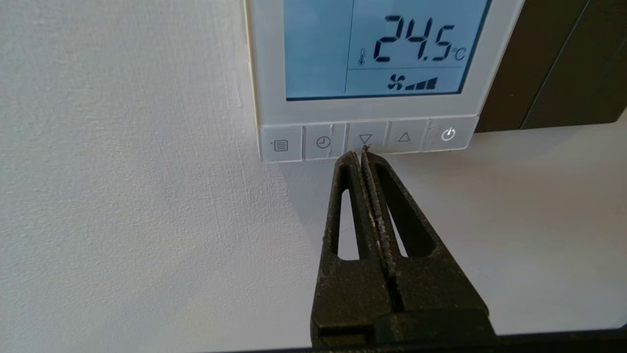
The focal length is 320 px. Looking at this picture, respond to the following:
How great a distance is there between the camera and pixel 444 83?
0.370 feet

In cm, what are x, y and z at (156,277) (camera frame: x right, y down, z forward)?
(-8.7, 5.4, 17.1)

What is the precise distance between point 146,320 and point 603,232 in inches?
12.27

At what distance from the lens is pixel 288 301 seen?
20.6cm

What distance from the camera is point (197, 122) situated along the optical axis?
123 millimetres

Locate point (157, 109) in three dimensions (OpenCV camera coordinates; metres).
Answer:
(-0.059, -0.026, 0.117)

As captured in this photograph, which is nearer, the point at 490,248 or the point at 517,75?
the point at 517,75

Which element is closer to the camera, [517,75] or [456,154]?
[517,75]

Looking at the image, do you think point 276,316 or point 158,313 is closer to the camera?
point 158,313

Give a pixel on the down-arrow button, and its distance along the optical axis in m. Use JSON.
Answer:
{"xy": [366, 139], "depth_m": 0.121}

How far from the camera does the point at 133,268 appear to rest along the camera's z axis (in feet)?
0.537

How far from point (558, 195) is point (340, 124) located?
15.9 centimetres

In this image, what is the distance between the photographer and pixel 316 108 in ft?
0.363

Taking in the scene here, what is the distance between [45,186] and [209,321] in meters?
0.125

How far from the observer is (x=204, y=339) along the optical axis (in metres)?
0.215

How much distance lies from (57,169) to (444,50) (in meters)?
0.152

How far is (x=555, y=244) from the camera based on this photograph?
0.717 feet

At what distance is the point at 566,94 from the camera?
0.134 metres
